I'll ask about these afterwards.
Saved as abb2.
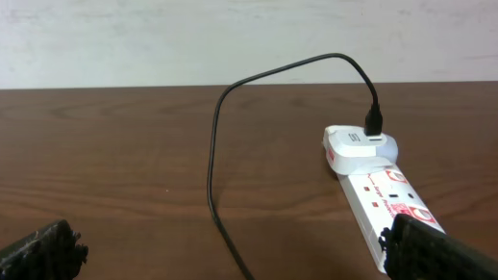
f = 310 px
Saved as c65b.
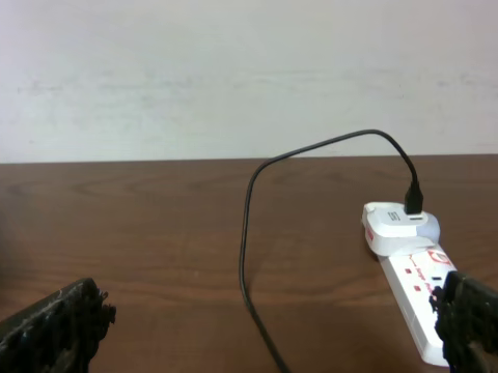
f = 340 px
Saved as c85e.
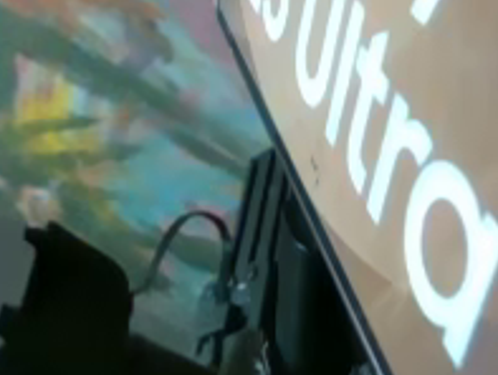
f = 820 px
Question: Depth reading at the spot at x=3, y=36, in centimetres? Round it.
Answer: 114 cm

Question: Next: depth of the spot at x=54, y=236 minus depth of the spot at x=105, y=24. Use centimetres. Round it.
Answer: -68 cm

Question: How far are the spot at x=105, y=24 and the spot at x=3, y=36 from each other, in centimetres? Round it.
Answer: 17 cm

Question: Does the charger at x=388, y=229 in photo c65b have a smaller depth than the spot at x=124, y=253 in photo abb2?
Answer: No

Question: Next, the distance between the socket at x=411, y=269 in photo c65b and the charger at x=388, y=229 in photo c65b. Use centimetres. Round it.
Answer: 4 cm

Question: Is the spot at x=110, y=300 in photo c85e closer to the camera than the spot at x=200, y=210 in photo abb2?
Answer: No

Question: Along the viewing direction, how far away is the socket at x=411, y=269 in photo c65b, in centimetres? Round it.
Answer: 31 cm

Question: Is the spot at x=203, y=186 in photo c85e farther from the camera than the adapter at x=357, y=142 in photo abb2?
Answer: Yes

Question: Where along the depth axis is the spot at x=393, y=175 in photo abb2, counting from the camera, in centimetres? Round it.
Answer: 34 cm

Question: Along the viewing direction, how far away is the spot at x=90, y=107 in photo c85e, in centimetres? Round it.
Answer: 123 cm

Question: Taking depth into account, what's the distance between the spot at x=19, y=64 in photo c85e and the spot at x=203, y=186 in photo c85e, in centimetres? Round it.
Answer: 35 cm

